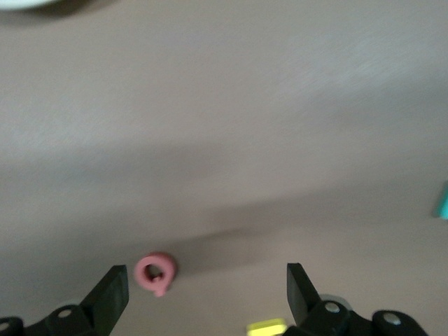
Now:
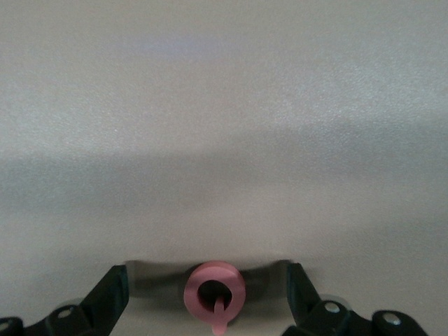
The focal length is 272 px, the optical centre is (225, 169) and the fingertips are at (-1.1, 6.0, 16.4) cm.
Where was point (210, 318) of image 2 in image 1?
[152, 286]
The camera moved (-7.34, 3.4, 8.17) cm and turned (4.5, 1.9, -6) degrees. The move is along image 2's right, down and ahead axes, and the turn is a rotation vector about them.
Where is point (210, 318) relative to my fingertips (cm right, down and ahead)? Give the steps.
In image 1: (152, 286)
Lens distortion: small
Corrected for the turn = (152, 286) rotated by (-4.5, -1.9, 6) degrees = (126, 304)
Parallax in x = 126 − 210 = -84 px
Pixels from centre = 126 − 225 = -99 px
Depth = (focal length × move right − pixels from centre × move ahead) ÷ parallax = (272 × (-7.34) − (-99) × 8.17) ÷ (-84) = (-1996.48 − (-808.83)) ÷ (-84) = -1187.65 ÷ (-84) = 14.1 cm
Right of the camera = (x − centre x) × depth ÷ focal length = (210 − 225) × 14.1 ÷ 272 = -0.8 cm
Down from the camera = (y − centre y) × depth ÷ focal length = (318 − 169) × 14.1 ÷ 272 = 7.7 cm
From the fingertips = (right, down, depth) − fingertips = (-0.8, 7.7, 14.1) − (-1.1, 6.0, 16.4) = (0.3, 1.7, -2.3) cm
Would the fingertips close on that exact spot? maybe
